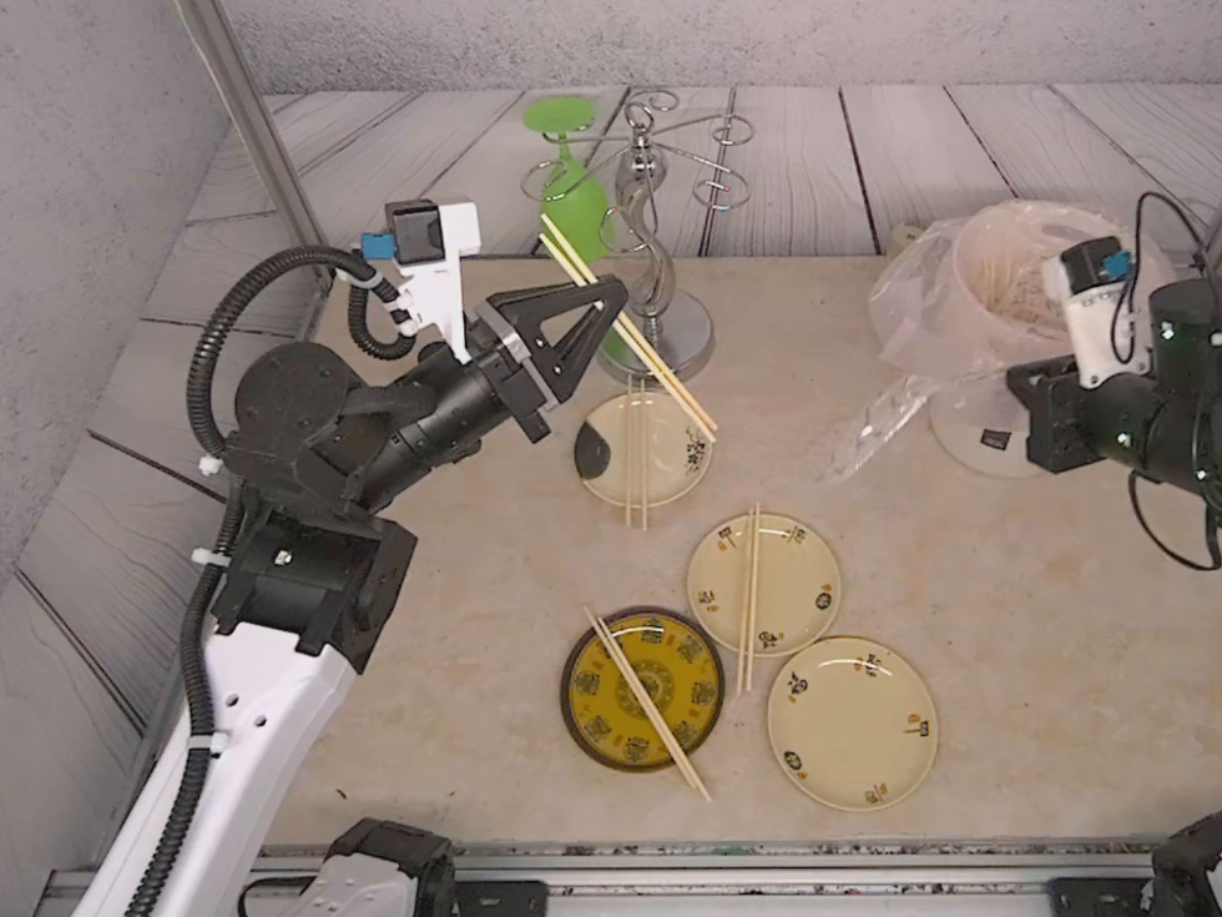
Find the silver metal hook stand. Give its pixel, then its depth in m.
(649, 125), 0.910 m
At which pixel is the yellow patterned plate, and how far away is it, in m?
(677, 669), 0.886 m
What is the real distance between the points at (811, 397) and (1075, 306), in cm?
51.3
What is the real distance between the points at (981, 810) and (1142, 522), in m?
0.365
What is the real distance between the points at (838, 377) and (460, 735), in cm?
55.8
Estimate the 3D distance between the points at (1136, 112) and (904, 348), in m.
0.471
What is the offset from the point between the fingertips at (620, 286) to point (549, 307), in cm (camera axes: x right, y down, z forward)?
-3.9, 1.4, -3.2
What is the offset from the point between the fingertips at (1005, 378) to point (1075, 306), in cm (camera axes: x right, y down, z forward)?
1.6, -5.2, -9.6
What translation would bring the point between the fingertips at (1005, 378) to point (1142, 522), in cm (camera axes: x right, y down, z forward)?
5.4, 8.6, -10.9
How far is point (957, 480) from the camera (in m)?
1.029
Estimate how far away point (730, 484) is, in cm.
102.2
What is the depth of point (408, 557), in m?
0.533
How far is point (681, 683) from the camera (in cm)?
87.7
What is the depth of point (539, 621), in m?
0.923
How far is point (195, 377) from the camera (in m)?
0.421
